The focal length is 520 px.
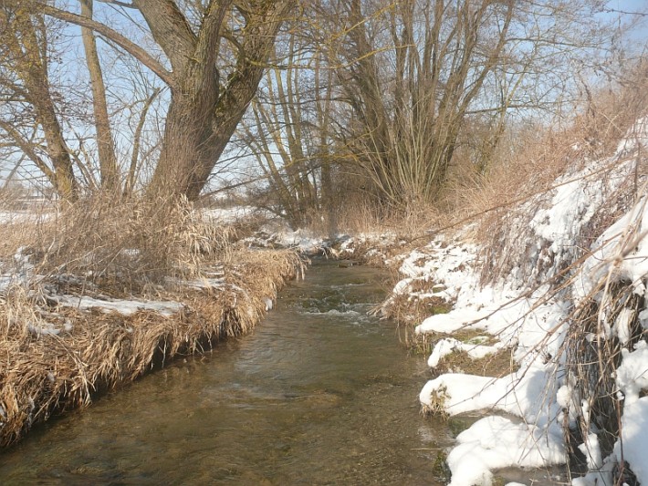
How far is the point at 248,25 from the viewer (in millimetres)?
9203

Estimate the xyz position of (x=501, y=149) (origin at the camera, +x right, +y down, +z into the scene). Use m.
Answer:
(4.60, -2.44, 13.36)

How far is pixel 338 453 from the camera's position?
3.57m

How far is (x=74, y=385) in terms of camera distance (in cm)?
416

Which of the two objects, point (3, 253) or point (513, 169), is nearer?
point (3, 253)

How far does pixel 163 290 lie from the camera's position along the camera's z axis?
20.2 feet

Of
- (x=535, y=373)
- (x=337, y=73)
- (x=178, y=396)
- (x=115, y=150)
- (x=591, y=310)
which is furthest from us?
(x=337, y=73)

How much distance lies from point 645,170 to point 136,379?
454 centimetres

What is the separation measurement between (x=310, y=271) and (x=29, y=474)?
871cm

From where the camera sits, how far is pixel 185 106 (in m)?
8.91

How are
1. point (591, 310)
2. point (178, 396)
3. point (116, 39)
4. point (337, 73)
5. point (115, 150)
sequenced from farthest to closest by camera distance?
point (337, 73) → point (116, 39) → point (115, 150) → point (178, 396) → point (591, 310)

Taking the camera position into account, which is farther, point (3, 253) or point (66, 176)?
point (66, 176)

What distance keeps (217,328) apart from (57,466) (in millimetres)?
2914

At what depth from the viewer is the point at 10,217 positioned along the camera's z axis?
235 inches

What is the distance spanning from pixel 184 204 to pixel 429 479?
17.2ft

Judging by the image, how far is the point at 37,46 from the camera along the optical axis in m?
8.75

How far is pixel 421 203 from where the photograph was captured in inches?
537

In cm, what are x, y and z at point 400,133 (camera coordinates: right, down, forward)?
(225, -323, 1520)

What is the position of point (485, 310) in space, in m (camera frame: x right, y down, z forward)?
(1.73, 0.73, 5.54)

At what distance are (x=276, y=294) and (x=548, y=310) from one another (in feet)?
17.8

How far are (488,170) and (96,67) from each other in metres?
10.2

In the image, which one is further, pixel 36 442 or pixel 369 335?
pixel 369 335

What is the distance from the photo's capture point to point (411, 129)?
581 inches
